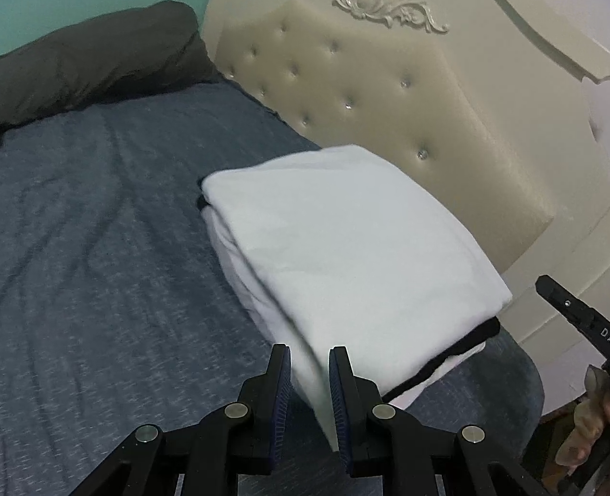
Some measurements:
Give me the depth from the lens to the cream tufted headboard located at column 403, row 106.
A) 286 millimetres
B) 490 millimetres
B

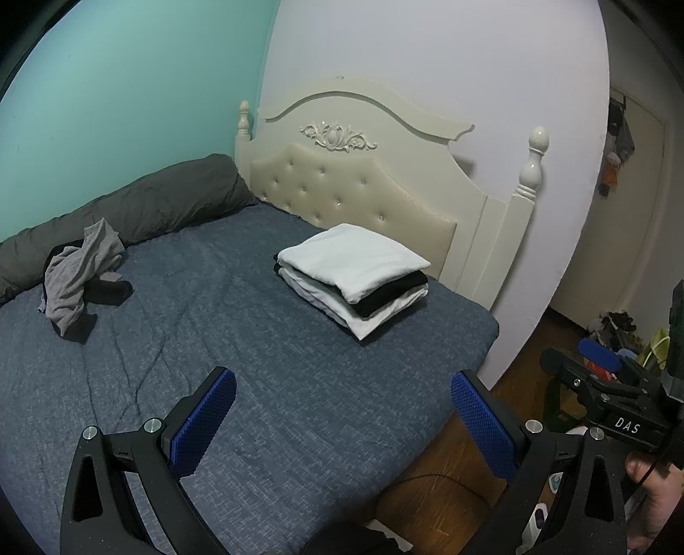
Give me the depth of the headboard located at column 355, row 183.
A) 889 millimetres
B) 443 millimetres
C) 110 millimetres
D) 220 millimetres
A

